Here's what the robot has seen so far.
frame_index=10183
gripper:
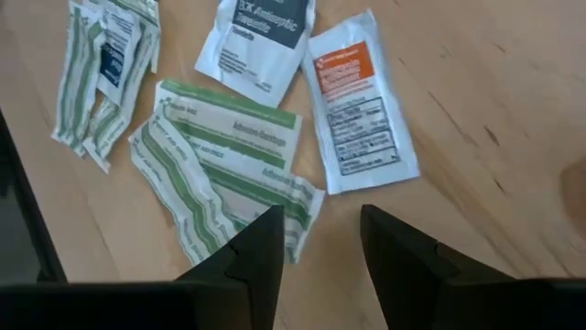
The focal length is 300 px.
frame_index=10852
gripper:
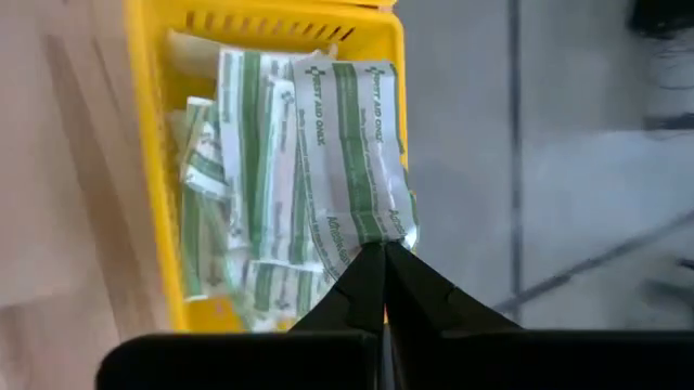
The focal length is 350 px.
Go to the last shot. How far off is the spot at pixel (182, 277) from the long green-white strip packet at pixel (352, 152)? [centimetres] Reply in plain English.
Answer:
My estimate is 9.1 centimeters.
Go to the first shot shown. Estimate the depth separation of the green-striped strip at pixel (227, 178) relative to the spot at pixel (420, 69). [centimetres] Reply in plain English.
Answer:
Something like 3.5 centimeters.
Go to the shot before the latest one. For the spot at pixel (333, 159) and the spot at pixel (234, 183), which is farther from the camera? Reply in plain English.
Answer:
It would be the spot at pixel (234, 183).
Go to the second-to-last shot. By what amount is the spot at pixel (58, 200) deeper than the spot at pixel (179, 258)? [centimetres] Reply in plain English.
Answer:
It's 4.9 centimeters farther away.
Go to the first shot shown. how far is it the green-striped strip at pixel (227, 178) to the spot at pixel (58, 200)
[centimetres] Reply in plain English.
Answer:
About 14.8 centimeters, straight-line.
